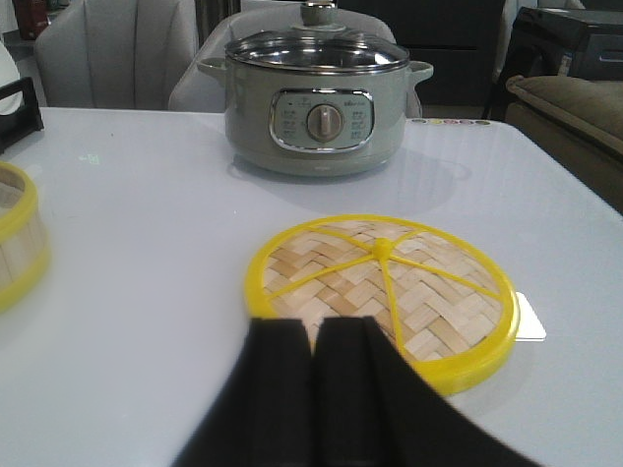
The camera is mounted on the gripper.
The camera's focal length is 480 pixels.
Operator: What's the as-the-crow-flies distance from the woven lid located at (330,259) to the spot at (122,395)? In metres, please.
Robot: about 0.180 m
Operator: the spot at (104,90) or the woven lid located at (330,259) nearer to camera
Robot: the woven lid located at (330,259)
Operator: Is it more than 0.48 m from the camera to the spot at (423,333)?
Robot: no
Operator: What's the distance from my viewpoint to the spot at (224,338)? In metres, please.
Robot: about 0.362 m
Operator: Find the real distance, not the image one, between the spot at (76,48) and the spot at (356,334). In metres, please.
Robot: about 1.519 m
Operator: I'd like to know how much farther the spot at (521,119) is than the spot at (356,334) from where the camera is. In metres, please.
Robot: about 1.458 m
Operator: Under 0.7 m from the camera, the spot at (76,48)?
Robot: no
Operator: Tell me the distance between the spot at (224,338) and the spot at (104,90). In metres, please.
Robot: about 1.293 m
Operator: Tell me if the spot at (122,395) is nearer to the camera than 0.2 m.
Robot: no
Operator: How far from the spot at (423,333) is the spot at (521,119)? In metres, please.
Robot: about 1.435 m
